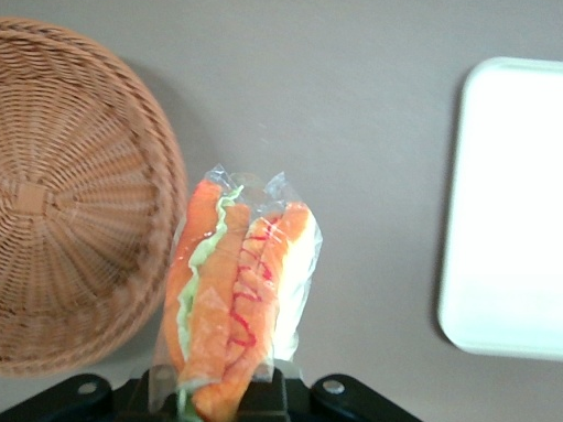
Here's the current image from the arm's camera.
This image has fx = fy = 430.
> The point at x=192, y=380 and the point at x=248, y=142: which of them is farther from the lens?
the point at x=248, y=142
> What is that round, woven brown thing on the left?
It is a wicker basket.
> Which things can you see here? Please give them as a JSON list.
["wicker basket", "wrapped sandwich", "white tray", "black gripper"]
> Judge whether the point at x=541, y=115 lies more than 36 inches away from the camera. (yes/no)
no
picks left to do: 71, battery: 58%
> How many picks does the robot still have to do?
The robot still has 71 picks to do.
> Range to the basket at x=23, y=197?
around 14.6 inches
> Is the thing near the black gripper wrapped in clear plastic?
Yes, it is.
